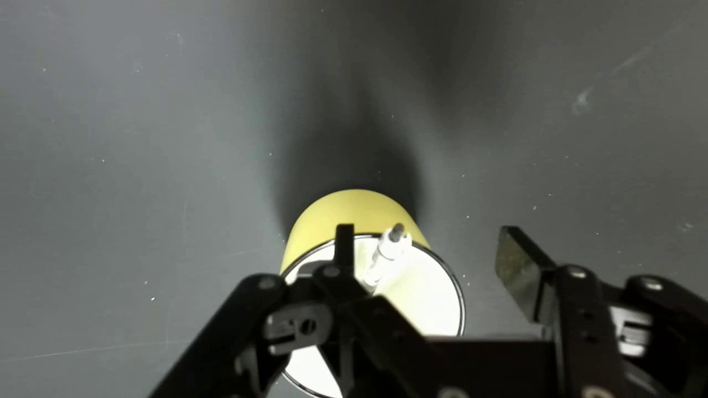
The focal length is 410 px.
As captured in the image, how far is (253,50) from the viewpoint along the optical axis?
228 millimetres

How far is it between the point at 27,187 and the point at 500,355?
28.0 cm

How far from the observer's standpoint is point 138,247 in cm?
26.3

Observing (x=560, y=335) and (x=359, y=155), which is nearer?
(x=560, y=335)

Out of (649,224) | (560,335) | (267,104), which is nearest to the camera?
(560,335)

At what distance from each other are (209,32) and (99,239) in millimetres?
148

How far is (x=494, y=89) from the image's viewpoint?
24.6 cm

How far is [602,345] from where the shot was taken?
85 millimetres

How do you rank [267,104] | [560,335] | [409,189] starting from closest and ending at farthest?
[560,335]
[267,104]
[409,189]

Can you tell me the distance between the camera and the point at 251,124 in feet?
0.794

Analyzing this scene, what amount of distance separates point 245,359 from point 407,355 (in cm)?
3.6

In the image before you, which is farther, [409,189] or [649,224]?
[649,224]

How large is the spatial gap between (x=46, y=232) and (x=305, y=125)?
17.6cm

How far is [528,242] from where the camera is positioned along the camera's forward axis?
145mm

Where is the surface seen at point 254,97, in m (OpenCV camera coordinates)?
(-0.059, -0.061, 0.237)

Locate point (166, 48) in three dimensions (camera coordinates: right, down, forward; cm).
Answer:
(-10.5, -8.4, 22.5)

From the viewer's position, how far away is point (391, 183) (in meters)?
0.261

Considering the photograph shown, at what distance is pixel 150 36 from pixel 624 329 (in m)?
0.251

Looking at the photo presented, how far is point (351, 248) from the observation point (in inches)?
5.57

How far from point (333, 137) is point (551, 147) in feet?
0.461

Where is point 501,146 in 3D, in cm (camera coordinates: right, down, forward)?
(9.3, -3.5, 25.9)

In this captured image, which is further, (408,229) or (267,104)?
(267,104)

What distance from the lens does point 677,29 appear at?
0.797ft
